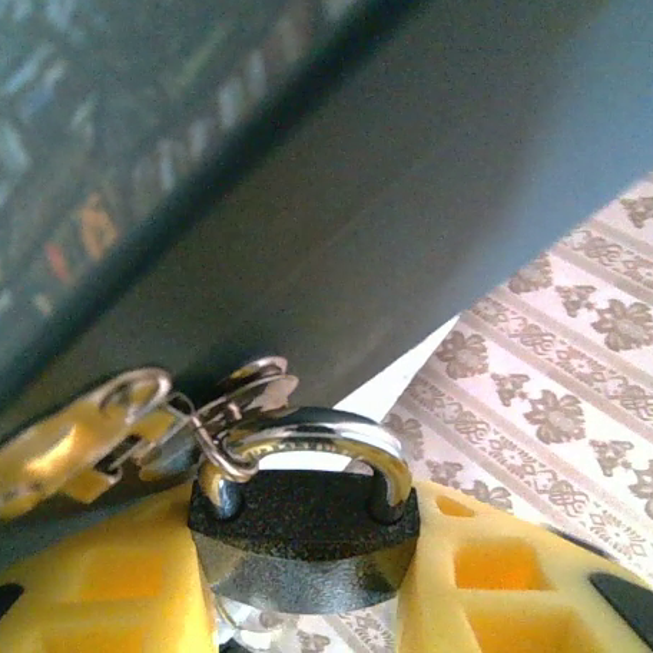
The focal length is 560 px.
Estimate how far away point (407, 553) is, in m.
0.071
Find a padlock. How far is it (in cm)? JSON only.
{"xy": [308, 542], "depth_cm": 7.1}
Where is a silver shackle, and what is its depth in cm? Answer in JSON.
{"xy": [292, 430], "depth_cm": 6.7}
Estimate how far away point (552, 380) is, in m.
0.695
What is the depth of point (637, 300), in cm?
68.2
